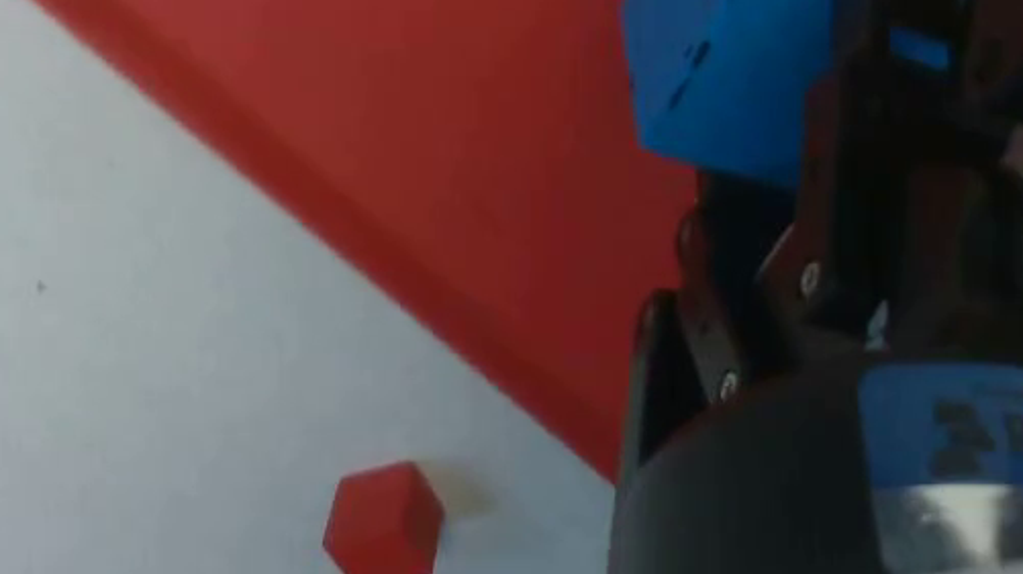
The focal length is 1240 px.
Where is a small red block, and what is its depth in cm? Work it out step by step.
Location: (386, 515)
Edges: (322, 539), (442, 514)
Size in the image = √((442 − 322)² + (539 − 514)²) = 123 px
Physical size ≈ 4.2 cm
Distance = focal length × physical size / size in the image = 1240 × 4.2 / 123 = 42.3 cm
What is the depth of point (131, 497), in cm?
44.6
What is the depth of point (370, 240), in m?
0.374
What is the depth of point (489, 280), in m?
0.388
